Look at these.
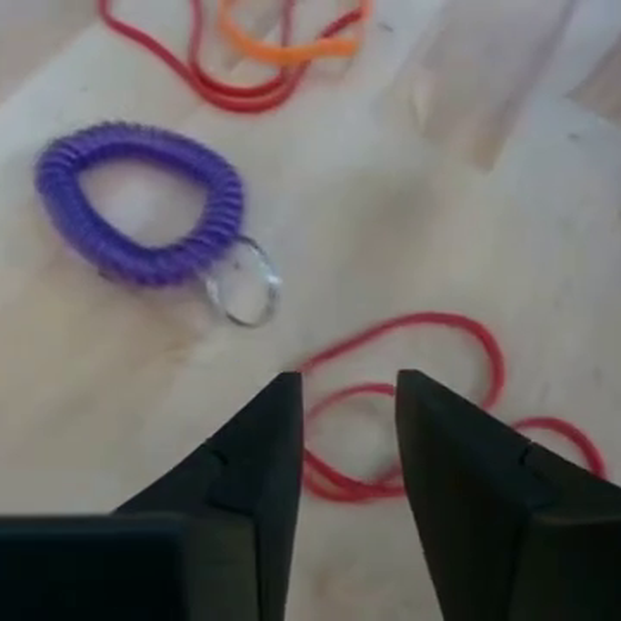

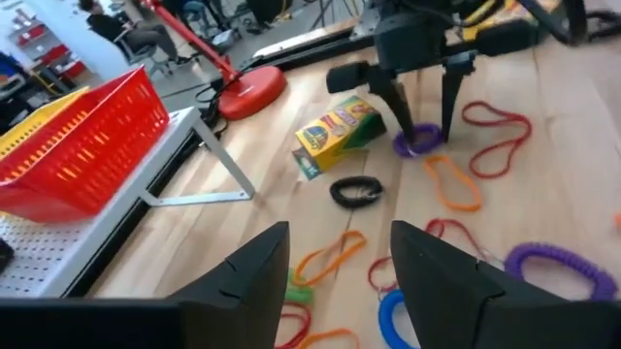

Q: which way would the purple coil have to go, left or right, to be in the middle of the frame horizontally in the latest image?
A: left
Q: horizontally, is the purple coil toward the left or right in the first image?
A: left
